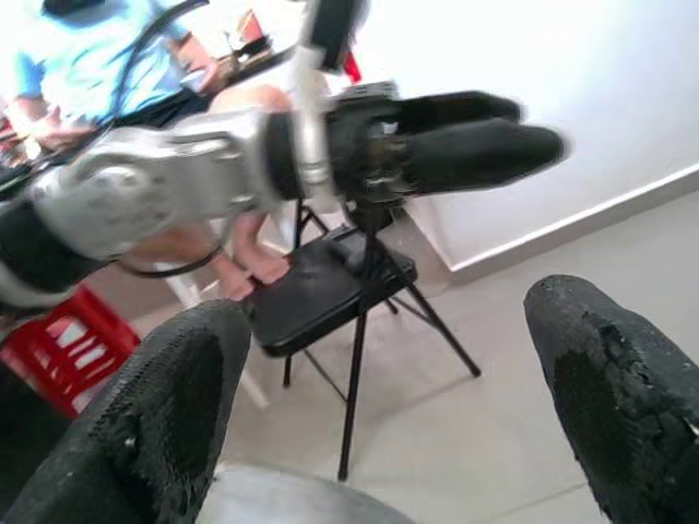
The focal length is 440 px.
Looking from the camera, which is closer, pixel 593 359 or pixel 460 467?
pixel 593 359

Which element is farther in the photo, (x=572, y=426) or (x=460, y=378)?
(x=460, y=378)

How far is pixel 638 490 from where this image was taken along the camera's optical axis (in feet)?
0.216

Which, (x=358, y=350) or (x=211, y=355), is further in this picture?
(x=358, y=350)

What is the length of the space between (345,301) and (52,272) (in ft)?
2.515

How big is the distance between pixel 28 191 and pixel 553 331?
0.268 meters

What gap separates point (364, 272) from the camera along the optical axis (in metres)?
0.960

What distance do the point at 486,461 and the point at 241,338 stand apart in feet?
2.903

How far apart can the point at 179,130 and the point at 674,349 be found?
217 millimetres

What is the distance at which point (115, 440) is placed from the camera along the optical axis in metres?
0.059

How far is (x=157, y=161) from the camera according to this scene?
0.699 ft

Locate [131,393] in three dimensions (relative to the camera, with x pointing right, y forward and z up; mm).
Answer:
(-32, 64, -19)

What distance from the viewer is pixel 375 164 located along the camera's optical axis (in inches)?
8.03

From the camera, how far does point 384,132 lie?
0.208 metres

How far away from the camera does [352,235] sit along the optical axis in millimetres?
1162

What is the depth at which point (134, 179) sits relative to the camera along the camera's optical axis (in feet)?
0.712

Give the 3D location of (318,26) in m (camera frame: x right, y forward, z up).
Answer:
(-0.016, 0.200, 0.106)
